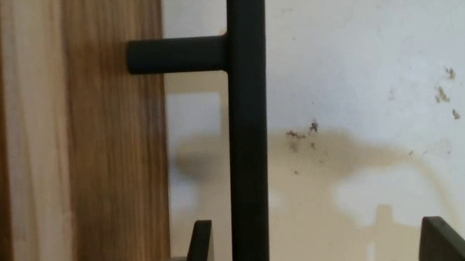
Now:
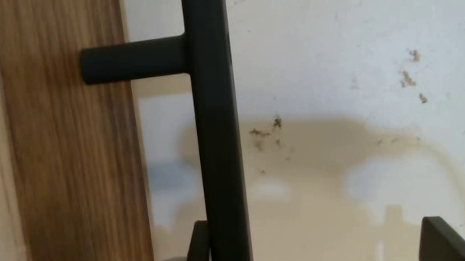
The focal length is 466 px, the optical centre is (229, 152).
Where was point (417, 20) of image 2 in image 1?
[455, 41]
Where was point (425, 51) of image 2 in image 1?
[460, 70]
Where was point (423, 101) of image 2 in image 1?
[456, 117]
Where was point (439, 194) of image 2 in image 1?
[463, 207]
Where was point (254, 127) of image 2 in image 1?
[291, 128]
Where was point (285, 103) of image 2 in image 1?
[323, 108]
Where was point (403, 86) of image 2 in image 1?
[438, 102]
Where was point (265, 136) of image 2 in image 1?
[301, 138]
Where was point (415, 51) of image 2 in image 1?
[451, 69]
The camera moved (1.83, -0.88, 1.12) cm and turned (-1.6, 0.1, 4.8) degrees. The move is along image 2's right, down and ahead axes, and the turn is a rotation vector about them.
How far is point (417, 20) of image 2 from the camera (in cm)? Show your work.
Same point in image 1: (455, 41)
Lens distortion: small
With the camera's turn undone = (455, 41) rotated by (1.6, -0.1, -4.8) degrees = (445, 9)
Shift in x = 445 - 417 = 28 px
Pixels from centre = 445 - 229 = 216 px
Depth = (focal length * move right - pixels from centre * move ahead) / shift = (466 * 1.83 - 216 * 1.12) / 28 = (852.78 - 241.92) / 28 = 610.86 / 28 = 21.8 cm
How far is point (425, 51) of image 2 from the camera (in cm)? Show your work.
Same point in image 1: (460, 70)
Lens distortion: small
With the camera's turn undone = (460, 70) rotated by (1.6, -0.1, -4.8) degrees = (452, 37)
Shift in x = 452 - 425 = 27 px
Pixels from centre = 452 - 229 = 223 px
Depth = (focal length * move right - pixels from centre * move ahead) / shift = (466 * 1.83 - 223 * 1.12) / 27 = (852.78 - 249.76) / 27 = 603.02 / 27 = 22.3 cm
